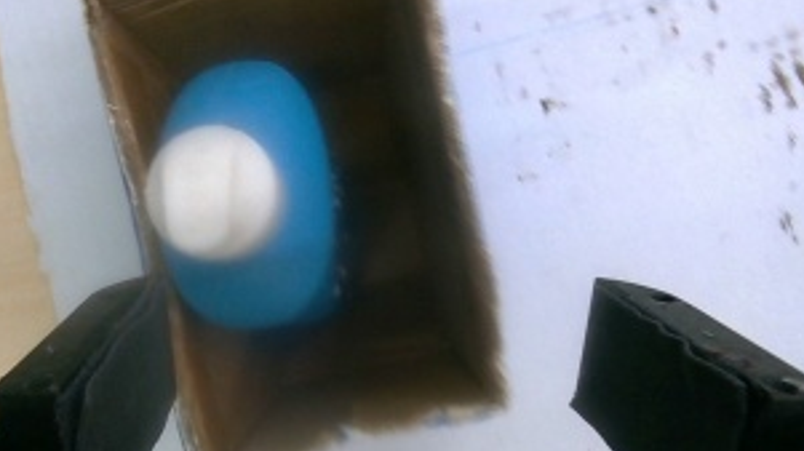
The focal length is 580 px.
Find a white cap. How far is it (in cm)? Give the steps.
Pixel: (215, 190)
Edges: (216, 126), (216, 260)
Size in pixels = 260 − 126 = 134 px
True size ≈ 3.2 cm
Distance = focal length × true size ÷ size in pixels = 580 × 3.2 ÷ 134 = 13.9 cm
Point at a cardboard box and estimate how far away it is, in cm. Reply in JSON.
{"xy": [402, 190], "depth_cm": 32.4}
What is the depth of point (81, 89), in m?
0.34
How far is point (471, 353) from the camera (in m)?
0.20
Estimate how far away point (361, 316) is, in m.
0.33
